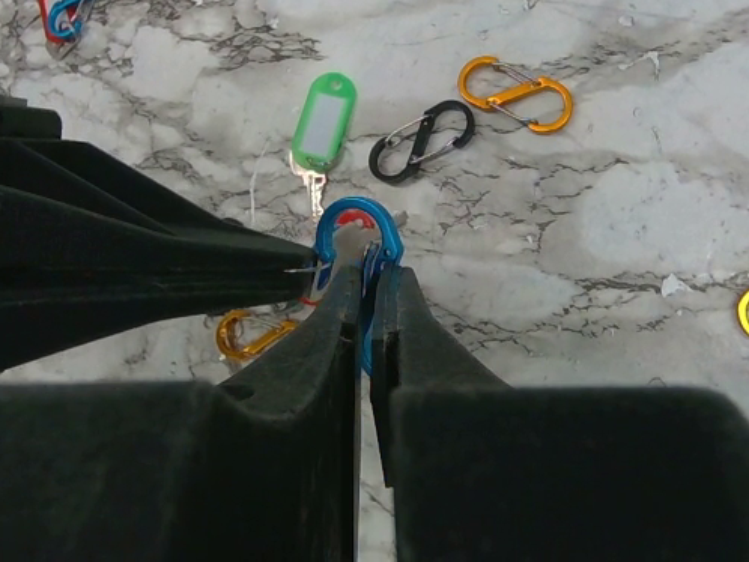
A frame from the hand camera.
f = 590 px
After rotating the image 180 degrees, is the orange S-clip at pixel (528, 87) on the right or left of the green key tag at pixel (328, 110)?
Left.
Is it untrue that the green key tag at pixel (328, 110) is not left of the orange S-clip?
Yes.
